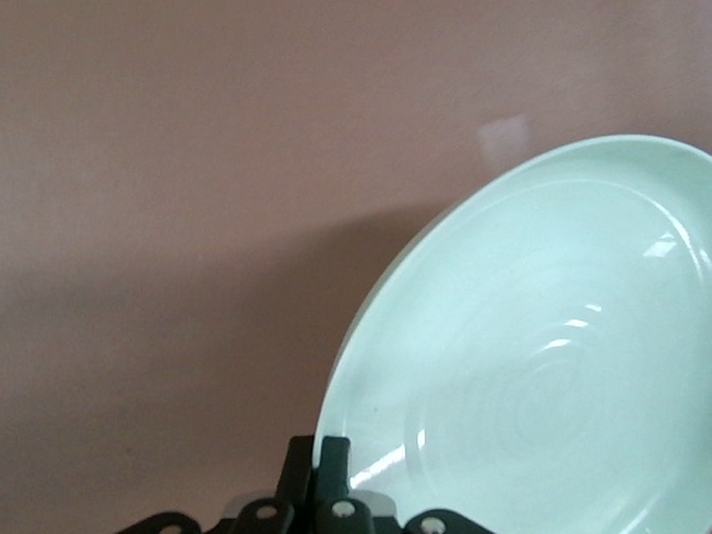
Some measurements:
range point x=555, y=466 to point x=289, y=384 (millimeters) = 139
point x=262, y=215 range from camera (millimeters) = 269
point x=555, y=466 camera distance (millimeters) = 192
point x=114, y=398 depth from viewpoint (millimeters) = 276
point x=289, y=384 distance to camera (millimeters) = 282
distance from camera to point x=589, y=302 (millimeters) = 173
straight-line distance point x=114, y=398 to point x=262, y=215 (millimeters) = 121
